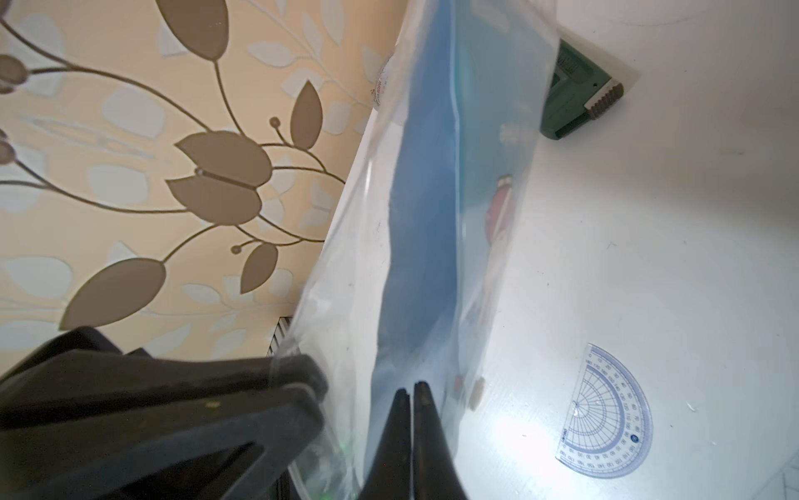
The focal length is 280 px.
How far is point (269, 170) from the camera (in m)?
0.523
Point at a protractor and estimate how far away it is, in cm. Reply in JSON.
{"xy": [606, 436], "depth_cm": 20.2}
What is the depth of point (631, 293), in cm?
20.5
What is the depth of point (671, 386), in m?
0.183
